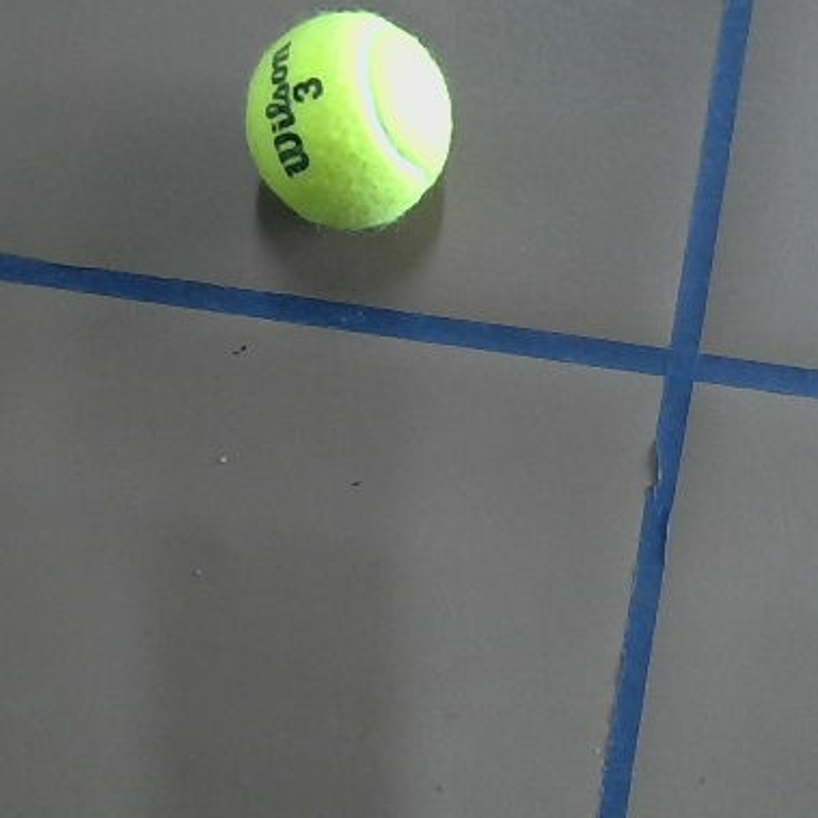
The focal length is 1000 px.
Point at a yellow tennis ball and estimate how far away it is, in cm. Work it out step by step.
Position in the image: (350, 113)
Endpoints: (348, 11), (348, 229)
Span in pixels = 229 - 11 = 218 px
Physical span ≈ 6.6 cm
Depth = focal length × physical span / span in pixels = 1000 × 6.6 / 218 = 30.3 cm
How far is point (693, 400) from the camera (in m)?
0.358
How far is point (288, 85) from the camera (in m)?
0.302
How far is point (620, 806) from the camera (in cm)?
36.2
